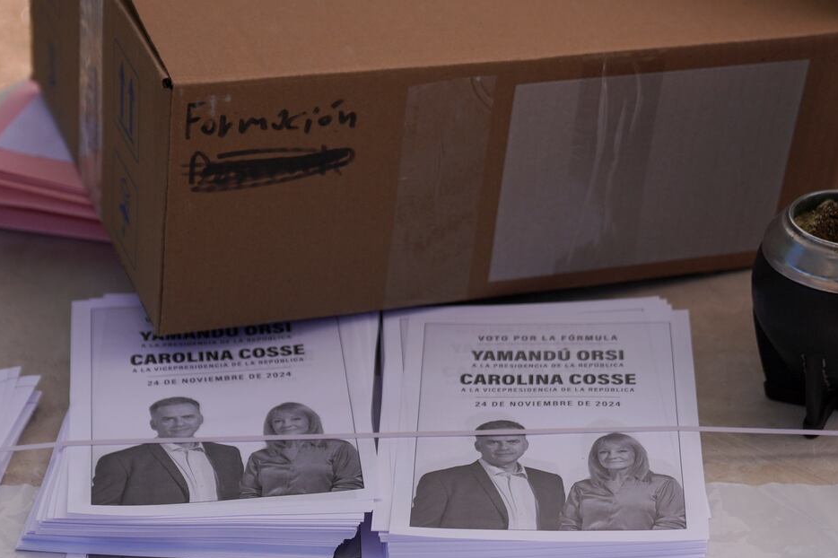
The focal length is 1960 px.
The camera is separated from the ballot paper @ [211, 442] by 101.9 cm.
